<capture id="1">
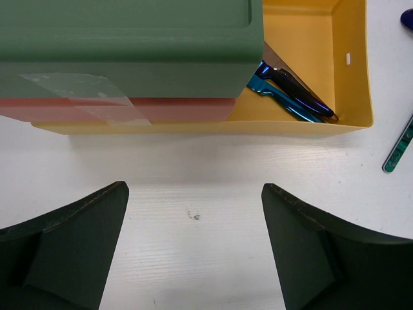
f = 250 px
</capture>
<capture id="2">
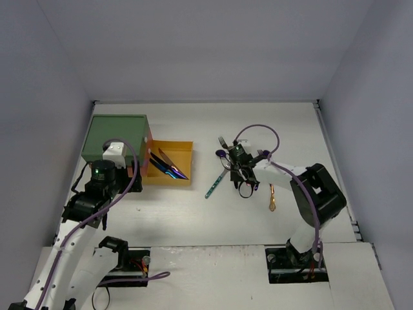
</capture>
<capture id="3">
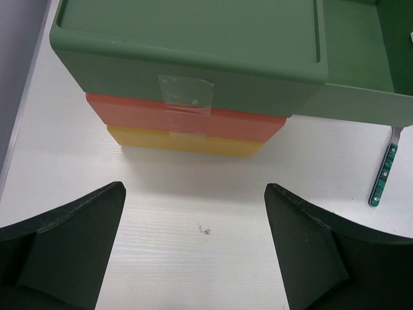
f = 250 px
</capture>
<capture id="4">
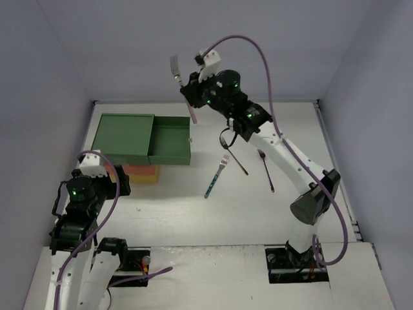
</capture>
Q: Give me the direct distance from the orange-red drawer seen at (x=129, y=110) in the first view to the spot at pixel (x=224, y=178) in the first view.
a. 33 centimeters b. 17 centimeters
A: b. 17 centimeters
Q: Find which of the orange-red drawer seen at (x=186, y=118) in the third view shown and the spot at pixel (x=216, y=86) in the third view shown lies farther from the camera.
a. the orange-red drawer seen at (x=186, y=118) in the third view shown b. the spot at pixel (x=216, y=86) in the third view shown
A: a. the orange-red drawer seen at (x=186, y=118) in the third view shown
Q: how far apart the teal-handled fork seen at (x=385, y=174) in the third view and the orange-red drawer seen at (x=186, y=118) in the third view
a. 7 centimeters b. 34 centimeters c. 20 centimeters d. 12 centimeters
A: b. 34 centimeters
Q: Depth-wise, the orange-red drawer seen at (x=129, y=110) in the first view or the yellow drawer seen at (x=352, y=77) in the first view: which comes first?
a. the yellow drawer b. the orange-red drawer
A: b. the orange-red drawer
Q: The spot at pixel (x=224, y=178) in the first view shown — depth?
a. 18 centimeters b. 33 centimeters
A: b. 33 centimeters
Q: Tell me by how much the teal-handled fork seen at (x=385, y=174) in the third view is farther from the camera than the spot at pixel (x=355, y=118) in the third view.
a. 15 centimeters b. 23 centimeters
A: a. 15 centimeters
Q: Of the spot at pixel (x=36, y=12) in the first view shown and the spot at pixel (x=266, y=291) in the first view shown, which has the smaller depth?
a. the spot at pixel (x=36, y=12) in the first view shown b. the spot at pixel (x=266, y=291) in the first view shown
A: a. the spot at pixel (x=36, y=12) in the first view shown
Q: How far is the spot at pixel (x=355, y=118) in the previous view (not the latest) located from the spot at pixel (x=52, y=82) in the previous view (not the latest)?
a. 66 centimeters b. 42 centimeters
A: b. 42 centimeters
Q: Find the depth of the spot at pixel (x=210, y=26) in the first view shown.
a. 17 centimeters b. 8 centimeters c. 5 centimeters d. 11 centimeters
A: d. 11 centimeters
